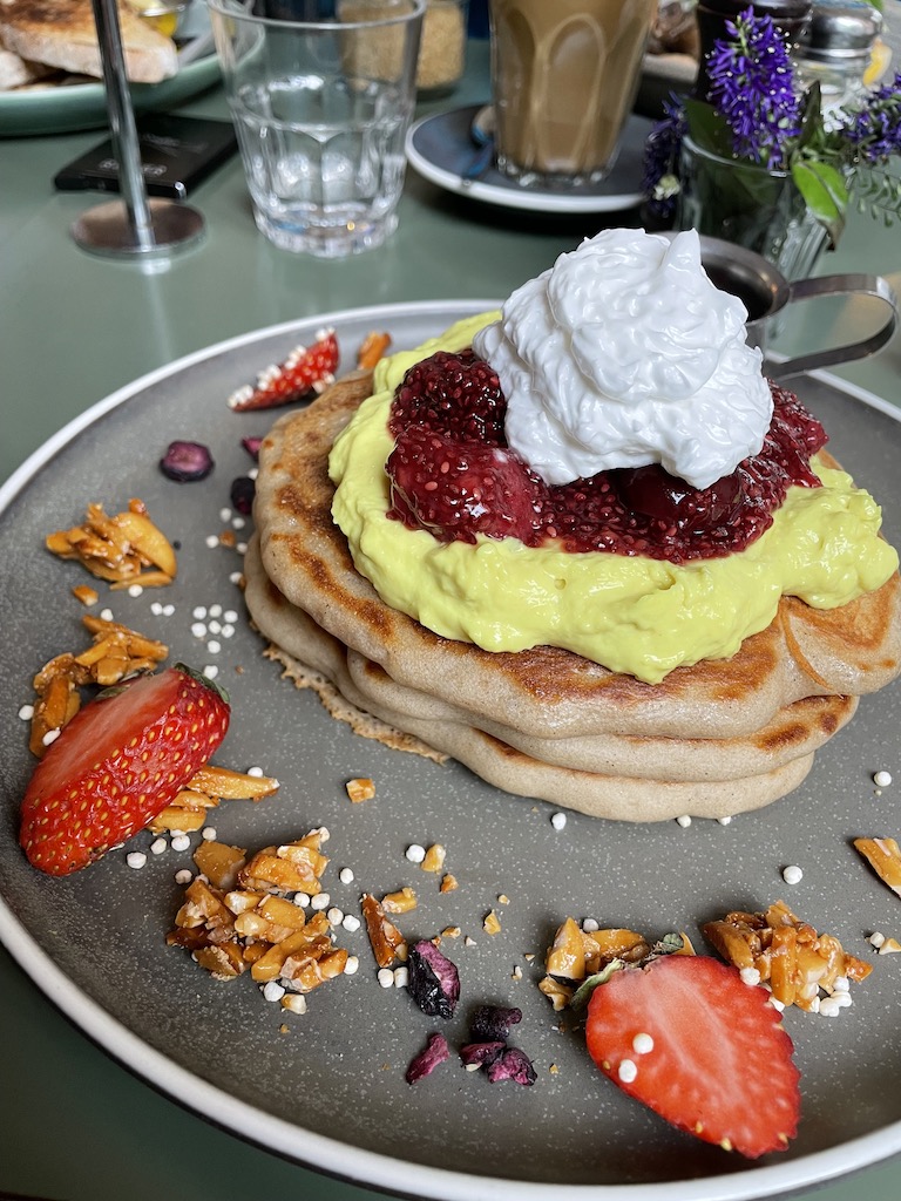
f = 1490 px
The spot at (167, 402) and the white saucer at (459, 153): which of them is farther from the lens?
white saucer at (459, 153)
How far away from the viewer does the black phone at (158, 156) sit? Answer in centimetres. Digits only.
67.1
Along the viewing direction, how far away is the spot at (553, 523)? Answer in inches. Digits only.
14.2
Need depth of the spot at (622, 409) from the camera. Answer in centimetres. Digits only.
33.8
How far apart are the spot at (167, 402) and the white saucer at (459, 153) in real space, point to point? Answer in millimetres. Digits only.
223
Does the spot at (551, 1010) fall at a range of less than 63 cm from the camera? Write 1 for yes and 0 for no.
1
